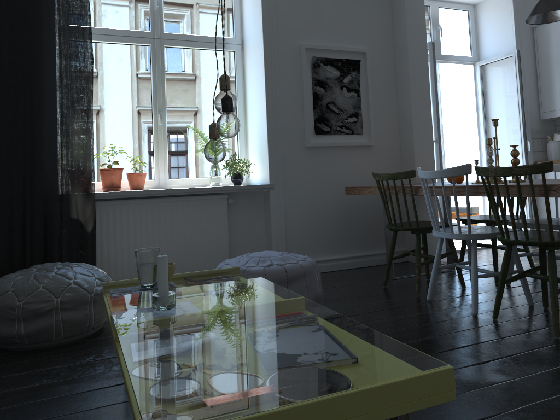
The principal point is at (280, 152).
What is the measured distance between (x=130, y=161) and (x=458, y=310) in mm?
2565

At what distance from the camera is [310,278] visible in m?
2.55

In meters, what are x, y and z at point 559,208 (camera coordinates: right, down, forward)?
(2.86, 0.57, 4.93)

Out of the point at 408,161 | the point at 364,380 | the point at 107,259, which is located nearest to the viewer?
the point at 107,259

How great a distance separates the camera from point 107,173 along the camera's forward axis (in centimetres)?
364

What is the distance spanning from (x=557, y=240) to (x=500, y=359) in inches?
26.7

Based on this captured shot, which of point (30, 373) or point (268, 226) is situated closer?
point (30, 373)

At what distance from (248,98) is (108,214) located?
1615 mm

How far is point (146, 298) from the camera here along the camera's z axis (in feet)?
26.0

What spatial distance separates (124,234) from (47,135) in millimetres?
886

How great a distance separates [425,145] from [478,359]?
256cm

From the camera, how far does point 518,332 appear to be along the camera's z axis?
2.36m

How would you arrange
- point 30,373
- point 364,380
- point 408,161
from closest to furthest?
point 30,373 → point 408,161 → point 364,380

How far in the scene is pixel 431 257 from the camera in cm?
330

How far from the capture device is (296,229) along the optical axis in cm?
404

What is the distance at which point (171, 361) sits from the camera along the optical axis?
874 cm

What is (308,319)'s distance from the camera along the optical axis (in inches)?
303

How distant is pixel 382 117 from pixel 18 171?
2993 millimetres

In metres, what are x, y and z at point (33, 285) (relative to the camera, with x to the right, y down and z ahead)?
(-1.24, 0.67, 2.43)

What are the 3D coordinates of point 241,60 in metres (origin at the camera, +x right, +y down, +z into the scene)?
(-0.35, -0.85, 4.47)

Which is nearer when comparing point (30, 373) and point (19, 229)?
point (30, 373)

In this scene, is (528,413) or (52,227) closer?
(528,413)

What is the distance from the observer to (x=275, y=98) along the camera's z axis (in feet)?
13.2
